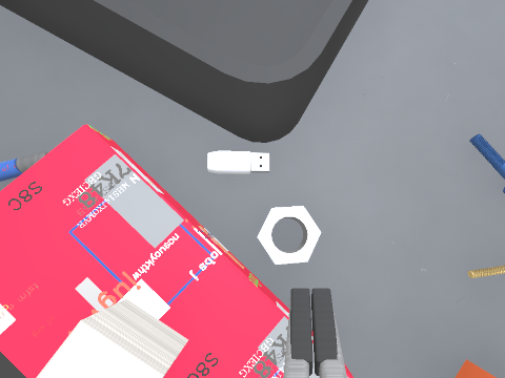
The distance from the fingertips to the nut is 4.1 cm.
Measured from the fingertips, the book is 10.4 cm away.
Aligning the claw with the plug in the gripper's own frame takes 4.2 cm left and 3.1 cm up.
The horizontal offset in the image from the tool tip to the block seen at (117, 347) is 7.0 cm left.
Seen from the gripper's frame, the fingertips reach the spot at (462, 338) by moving 10.0 cm right, 6.9 cm down and 2.1 cm forward.
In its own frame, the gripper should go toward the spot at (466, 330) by 10.4 cm right and 6.6 cm down.
